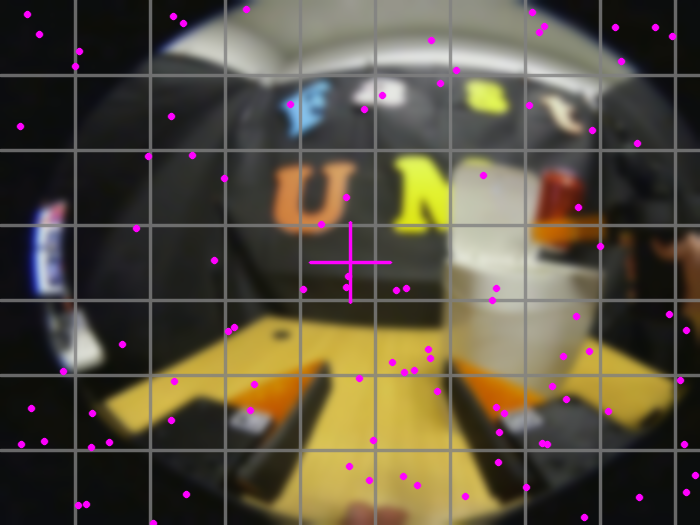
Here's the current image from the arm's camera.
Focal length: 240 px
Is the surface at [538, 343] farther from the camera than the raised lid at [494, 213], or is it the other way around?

raised lid at [494, 213]

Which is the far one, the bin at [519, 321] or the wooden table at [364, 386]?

wooden table

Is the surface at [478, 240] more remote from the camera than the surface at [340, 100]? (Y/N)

N

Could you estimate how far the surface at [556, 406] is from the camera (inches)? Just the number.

1.9

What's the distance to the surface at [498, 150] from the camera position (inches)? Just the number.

23.9

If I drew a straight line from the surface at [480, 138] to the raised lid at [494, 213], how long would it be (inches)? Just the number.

21.6

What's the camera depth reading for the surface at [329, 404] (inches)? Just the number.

12.5

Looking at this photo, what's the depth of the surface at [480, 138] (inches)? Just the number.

24.4

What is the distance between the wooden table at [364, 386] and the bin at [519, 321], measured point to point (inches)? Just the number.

12.4

